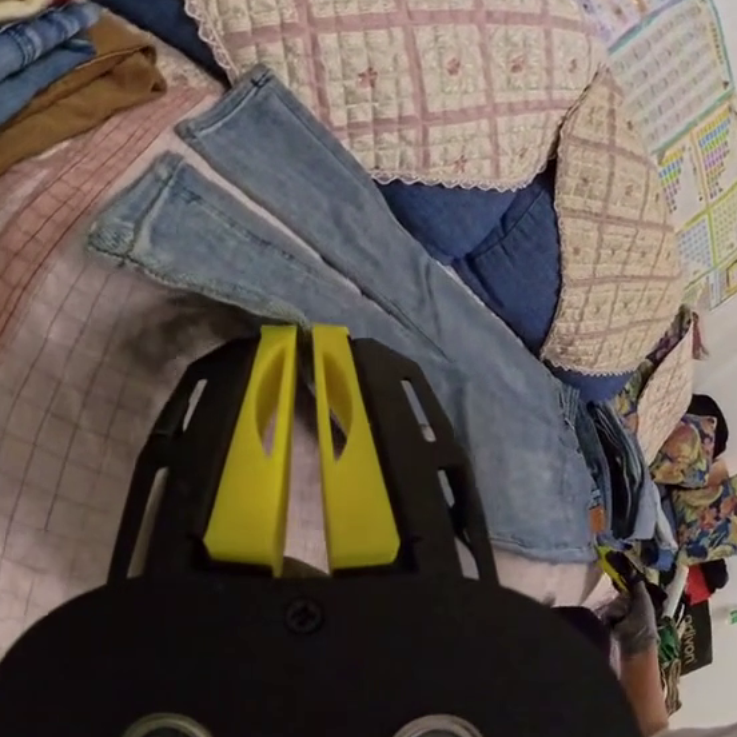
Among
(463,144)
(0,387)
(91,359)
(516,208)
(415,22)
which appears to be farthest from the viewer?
(516,208)

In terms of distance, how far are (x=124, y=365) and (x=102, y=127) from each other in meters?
0.24

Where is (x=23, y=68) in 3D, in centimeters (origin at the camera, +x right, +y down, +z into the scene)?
(-26.4, -23.3, 14.7)

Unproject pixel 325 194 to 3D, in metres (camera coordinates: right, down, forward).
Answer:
(-0.057, -0.246, 0.495)

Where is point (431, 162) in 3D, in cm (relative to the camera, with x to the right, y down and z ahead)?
(11.9, -34.9, 58.5)

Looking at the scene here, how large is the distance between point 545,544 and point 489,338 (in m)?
0.42

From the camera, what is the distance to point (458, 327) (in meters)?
0.66

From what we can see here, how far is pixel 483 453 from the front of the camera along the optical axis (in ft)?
1.67

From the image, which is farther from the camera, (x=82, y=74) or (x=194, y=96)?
(x=194, y=96)

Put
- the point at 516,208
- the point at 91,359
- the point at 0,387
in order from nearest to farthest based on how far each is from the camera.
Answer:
the point at 0,387 < the point at 91,359 < the point at 516,208

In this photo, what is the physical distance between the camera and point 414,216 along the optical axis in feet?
2.23

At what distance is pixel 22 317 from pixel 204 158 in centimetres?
26.2

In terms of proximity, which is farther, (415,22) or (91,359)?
(415,22)

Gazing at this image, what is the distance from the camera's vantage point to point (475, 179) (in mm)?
636

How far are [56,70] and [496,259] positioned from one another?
0.87m

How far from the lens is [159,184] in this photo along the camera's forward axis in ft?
0.89

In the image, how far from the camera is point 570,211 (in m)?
0.78

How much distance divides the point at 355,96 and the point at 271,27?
16.6cm

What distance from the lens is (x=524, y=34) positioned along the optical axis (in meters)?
0.48

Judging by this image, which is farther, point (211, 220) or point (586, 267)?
point (586, 267)

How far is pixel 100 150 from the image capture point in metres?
0.24

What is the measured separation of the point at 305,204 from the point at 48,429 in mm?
388

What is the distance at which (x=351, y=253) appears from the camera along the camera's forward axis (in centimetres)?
47.8
